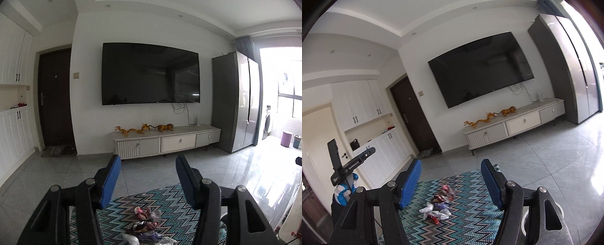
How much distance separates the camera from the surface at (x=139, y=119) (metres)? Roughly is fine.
That's 1.8 meters.
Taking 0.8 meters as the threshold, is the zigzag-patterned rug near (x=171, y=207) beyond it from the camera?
No
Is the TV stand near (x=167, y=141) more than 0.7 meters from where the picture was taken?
Yes
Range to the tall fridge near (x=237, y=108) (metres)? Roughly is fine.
I'd estimate 1.7 meters.
